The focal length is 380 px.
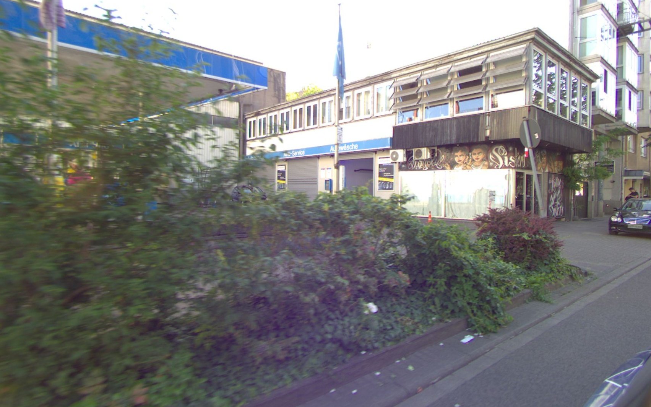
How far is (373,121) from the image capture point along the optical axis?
66.1 feet

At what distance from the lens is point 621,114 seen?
2582 cm

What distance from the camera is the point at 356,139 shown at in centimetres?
2077

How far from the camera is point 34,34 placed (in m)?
1.93

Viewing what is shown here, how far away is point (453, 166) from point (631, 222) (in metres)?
6.76

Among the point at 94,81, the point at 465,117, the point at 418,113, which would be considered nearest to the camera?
the point at 94,81

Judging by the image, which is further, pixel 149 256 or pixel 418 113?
pixel 418 113

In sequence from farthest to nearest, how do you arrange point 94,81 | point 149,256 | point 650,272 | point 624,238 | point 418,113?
point 418,113
point 624,238
point 650,272
point 149,256
point 94,81

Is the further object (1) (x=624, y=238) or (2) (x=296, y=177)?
(2) (x=296, y=177)

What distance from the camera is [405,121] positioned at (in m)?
18.7

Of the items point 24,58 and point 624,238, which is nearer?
point 24,58

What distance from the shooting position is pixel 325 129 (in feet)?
75.5

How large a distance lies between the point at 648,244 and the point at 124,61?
14.5 meters

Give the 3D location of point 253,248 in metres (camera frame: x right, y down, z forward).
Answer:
(-1.45, 0.88, 7.61)

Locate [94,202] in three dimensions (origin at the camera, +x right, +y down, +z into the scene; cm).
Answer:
(-147, 0, 237)

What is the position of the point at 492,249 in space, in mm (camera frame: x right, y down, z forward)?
(2369, 631, 5501)

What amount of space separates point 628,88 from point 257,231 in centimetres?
3038

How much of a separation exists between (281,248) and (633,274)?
685 cm

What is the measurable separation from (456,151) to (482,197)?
2.34 m

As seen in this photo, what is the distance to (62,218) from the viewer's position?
2.28m

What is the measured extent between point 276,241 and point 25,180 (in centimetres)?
581

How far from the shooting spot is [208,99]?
2.56 m

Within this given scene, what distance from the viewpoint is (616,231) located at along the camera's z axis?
14800 millimetres
